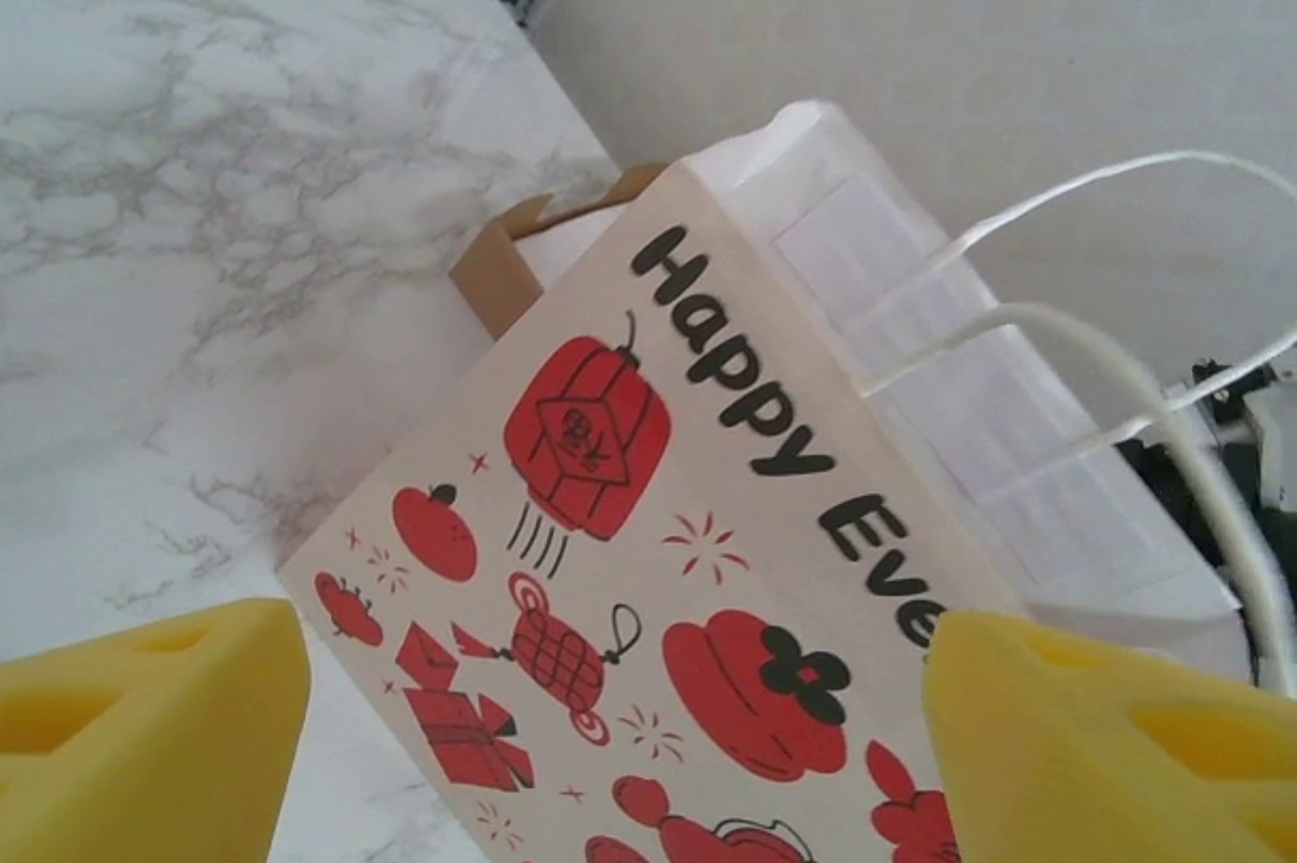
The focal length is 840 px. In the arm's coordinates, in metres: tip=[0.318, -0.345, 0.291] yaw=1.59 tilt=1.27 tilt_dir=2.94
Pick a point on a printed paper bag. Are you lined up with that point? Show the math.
Printed paper bag: pixel (639, 594)
Where the gripper would land if lowered straight down: below the picture
Error right in the picture ~ 0.078 m
Error up in the picture ~ 0.069 m
Picture right, in the arm's axes = (cos(yaw), sin(yaw)) = (cos(1.59), sin(1.59)) = (-0.019, 1.000)
Picture up, in the arm's axes = (-sin(yaw), cos(yaw)) = (-1.000, -0.019)
Move = error right * picture right + error up * picture up = 0.078 * (-0.019, 1.000) + 0.069 * (-1.000, -0.019) = (-0.070, 0.077) m
Target = tip + move = (0.318, -0.345) + (-0.070, 0.077) = (0.248, -0.268) m
Distance to move = sqrt((-0.070)**2 + 0.077**2) = 0.104 m
Lined up (within 0.02 m)? 0.104 >= 0.02, so no
